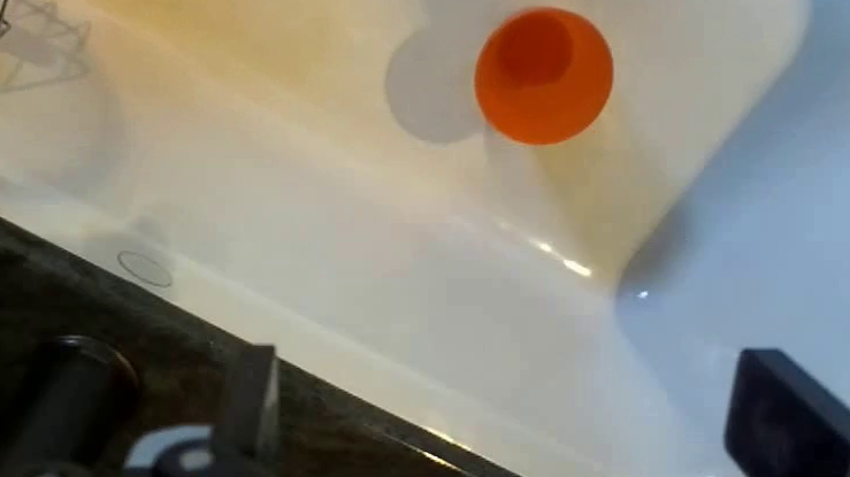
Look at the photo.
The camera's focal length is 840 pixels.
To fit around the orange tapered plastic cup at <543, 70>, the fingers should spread 8.2 centimetres.
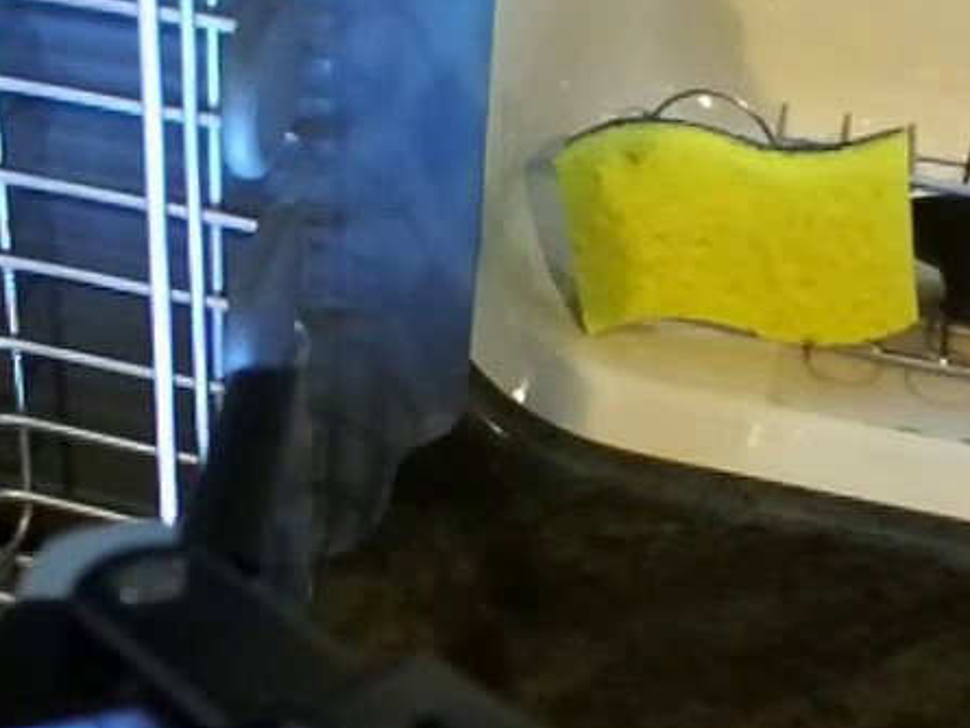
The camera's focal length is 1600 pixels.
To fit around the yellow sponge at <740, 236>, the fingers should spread 6.7 centimetres.
